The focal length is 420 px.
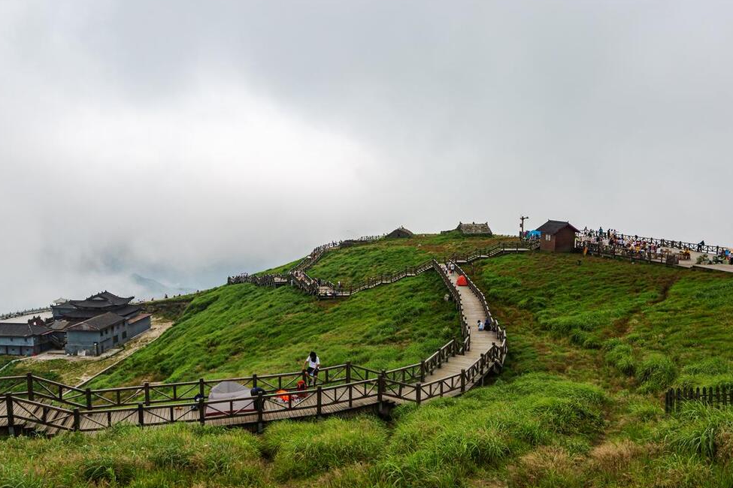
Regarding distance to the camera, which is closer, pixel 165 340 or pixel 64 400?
pixel 64 400

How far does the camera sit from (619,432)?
1238 centimetres

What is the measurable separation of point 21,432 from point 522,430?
15.6m

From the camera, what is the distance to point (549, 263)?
43.4 meters

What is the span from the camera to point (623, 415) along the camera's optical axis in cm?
1397

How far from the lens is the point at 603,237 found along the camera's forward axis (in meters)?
54.9

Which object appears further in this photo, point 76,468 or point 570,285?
point 570,285

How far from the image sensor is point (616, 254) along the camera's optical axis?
4258cm

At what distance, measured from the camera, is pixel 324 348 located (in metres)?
29.8

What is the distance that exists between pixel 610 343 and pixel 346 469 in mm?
18944

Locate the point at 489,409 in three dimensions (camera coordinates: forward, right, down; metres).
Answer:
(14.68, 4.46, 5.99)

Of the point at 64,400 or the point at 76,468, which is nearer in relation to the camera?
the point at 76,468

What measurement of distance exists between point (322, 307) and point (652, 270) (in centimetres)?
3176

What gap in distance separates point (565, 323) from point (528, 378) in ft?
31.2

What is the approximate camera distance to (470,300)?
1363 inches

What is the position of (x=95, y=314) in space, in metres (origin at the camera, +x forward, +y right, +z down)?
(81.33, -49.95, 13.44)

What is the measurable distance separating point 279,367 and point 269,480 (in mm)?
17130

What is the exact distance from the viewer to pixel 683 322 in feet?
77.6

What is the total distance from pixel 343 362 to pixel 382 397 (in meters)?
10.1

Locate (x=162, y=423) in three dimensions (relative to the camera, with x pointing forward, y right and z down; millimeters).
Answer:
(14723, -6897, 6193)

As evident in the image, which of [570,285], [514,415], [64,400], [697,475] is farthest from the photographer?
[570,285]

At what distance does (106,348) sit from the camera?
6972 centimetres

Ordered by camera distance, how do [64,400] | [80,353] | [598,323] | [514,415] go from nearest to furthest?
[514,415] < [64,400] < [598,323] < [80,353]
